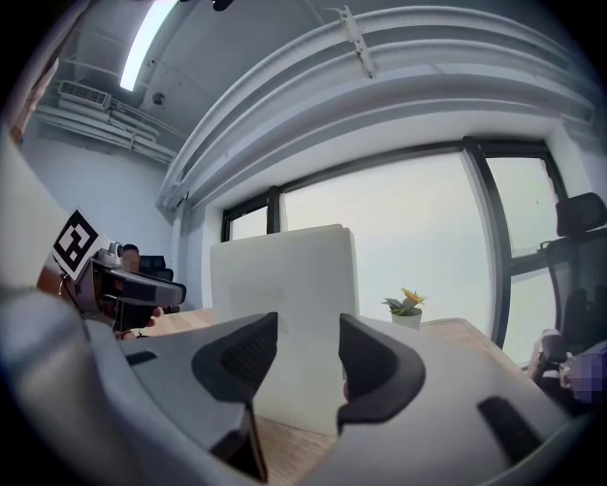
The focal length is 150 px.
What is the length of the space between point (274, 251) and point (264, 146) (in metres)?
1.323

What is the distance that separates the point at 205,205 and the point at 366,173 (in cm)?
191.9

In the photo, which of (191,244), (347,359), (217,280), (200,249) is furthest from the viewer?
(191,244)

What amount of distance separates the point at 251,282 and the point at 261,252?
0.044m

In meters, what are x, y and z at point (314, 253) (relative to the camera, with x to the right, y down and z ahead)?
(0.012, 0.012, 0.160)

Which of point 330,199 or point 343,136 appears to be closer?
point 343,136

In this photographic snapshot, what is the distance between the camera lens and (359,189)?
3.391 ft

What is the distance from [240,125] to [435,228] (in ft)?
4.893

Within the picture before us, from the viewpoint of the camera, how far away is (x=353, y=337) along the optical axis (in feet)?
0.290

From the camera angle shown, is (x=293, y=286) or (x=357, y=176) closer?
(x=293, y=286)

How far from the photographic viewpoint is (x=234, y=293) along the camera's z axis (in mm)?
201

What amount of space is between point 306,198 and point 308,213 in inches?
5.98

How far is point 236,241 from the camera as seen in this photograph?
0.201 m

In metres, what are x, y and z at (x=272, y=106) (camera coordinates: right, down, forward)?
(-0.199, -0.863, 0.718)

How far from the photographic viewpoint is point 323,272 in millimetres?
155

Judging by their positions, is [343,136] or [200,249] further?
[200,249]

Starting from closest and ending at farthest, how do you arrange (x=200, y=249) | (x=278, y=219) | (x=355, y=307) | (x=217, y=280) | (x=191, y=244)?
(x=355, y=307)
(x=217, y=280)
(x=278, y=219)
(x=200, y=249)
(x=191, y=244)

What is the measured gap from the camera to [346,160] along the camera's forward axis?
1.013 m

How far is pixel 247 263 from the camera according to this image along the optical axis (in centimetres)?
19.1

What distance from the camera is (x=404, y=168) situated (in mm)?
858

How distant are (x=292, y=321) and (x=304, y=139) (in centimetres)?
113.3

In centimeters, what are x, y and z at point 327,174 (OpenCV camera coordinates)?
(19.2, -56.3, 112.3)

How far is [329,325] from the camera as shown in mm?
145
